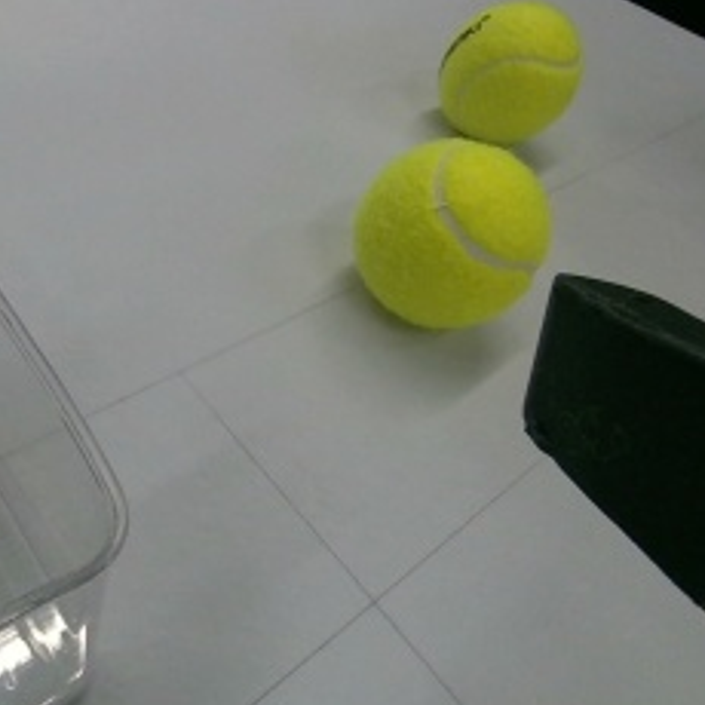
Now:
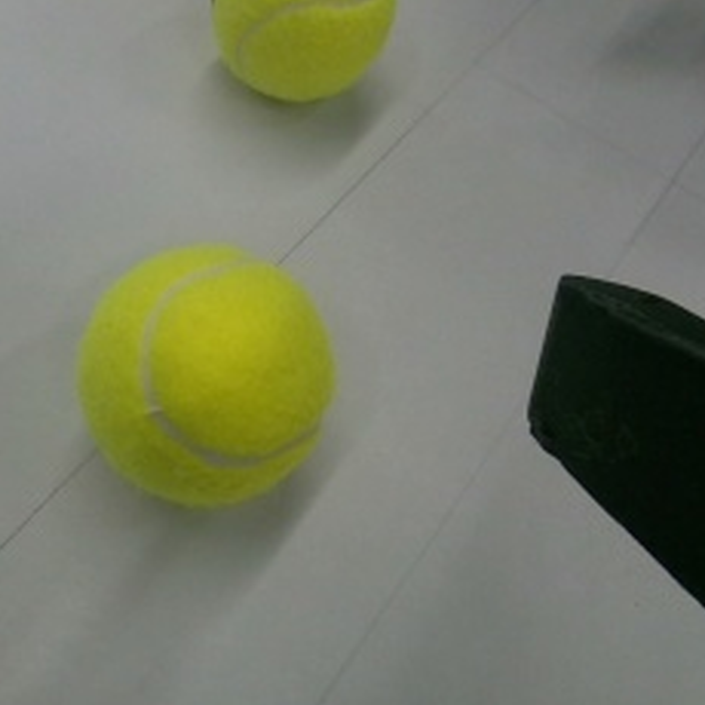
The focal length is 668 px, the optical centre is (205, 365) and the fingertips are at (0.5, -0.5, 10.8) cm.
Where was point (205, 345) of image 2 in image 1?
[484, 171]
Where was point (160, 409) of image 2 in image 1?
[447, 204]
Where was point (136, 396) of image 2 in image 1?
[427, 197]
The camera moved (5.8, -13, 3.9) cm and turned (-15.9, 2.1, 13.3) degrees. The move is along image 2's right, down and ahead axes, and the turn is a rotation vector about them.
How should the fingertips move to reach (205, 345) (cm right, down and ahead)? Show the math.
In image 1: (484, 171)
Lens distortion: small
Corrected for the turn = (484, 171) rotated by (15.9, -2.1, -13.3) degrees = (412, -116)
Disparity in y = -116 − 345 = -461 px
Pixels from centre = -116 − 365 = -481 px
Depth = (focal length × move down − pixels from centre × move ahead) ÷ disparity = (668 × (-13) − (-481) × 3.9) ÷ (-461) = (-8684 − (-1875.9)) ÷ (-461) = -6808.1 ÷ (-461) = 14.8 cm
Right of the camera = (x − centre x) × depth ÷ focal length = (205 − 205) × 14.8 ÷ 668 = 0.0 cm
Down from the camera = (y − centre y) × depth ÷ focal length = (345 − 365) × 14.8 ÷ 668 = -0.4 cm
Offset = (right, down, depth) − fingertips = (0.0, -0.4, 14.8) − (0.5, -0.5, 10.8) = (-0.5, 0.1, 4.0) cm
Between the fingers? no
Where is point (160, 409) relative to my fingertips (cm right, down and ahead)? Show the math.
In image 1: (447, 204)
Lens distortion: small
Corrected for the turn = (447, 204) rotated by (15.9, -2.1, -13.3) degrees = (377, -65)
Disparity in y = -65 − 409 = -474 px
Pixels from centre = -65 − 365 = -430 px
Depth = (focal length × move down − pixels from centre × move ahead) ÷ disparity = (668 × (-13) − (-430) × 3.9) ÷ (-474) = (-8684 − (-1677)) ÷ (-474) = -7007 ÷ (-474) = 14.8 cm
Right of the camera = (x − centre x) × depth ÷ focal length = (160 − 205) × 14.8 ÷ 668 = -1.0 cm
Down from the camera = (y − centre y) × depth ÷ focal length = (409 − 365) × 14.8 ÷ 668 = 1.0 cm
Offset = (right, down, depth) − fingertips = (-1.0, 1.0, 14.8) − (0.5, -0.5, 10.8) = (-1.5, 1.5, 4.0) cm
Between the fingers? no
